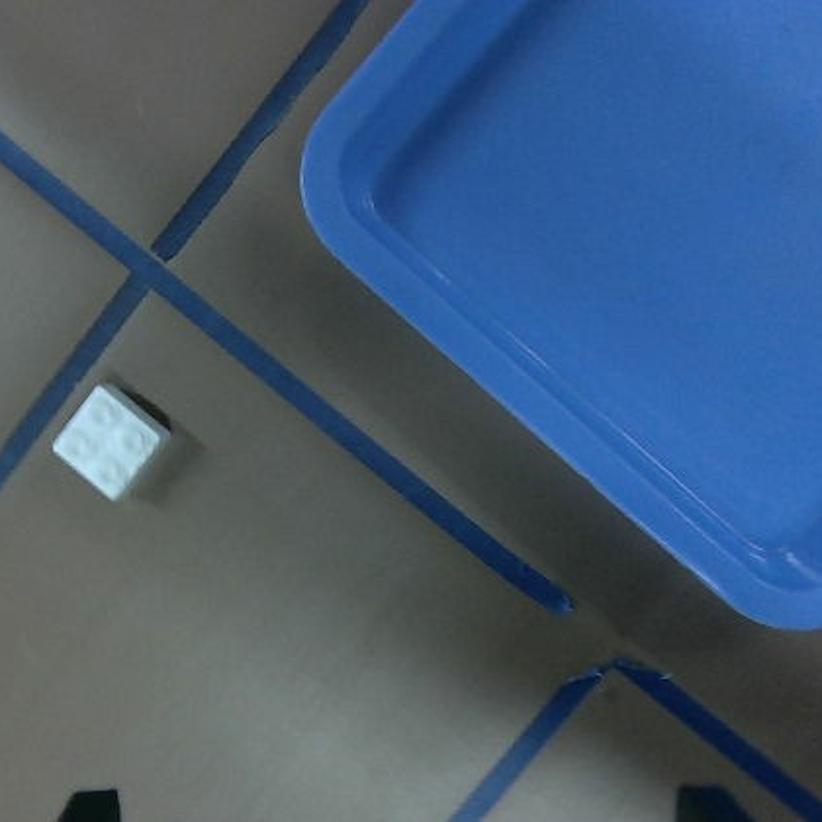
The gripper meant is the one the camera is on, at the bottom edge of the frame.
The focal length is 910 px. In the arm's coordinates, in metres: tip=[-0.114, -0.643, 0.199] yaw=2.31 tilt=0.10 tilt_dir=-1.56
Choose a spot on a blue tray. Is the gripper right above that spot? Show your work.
Blue tray: at (664, 216)
Where the gripper would land: (406, 589)
Error right in the image ≈ 0.102 m
Error up in the image ≈ 0.146 m
Image right, in the arm's axes = (cos(yaw), sin(yaw)) = (cos(2.31), sin(2.31)) = (-0.674, 0.739)
Image up, in the arm's axes = (-sin(yaw), cos(yaw)) = (-0.739, -0.674)
Move = error right * image right + error up * image up = 0.102 * (-0.674, 0.739) + 0.146 * (-0.739, -0.674) = (-0.177, -0.023) m
Target = tip + move = (-0.114, -0.643) + (-0.177, -0.023) = (-0.291, -0.666) m
Length of the move = sqrt((-0.177)^2 + (-0.023)^2) = 0.178 m
Lined up (within 0.02 m)? 0.178 >= 0.02, so no
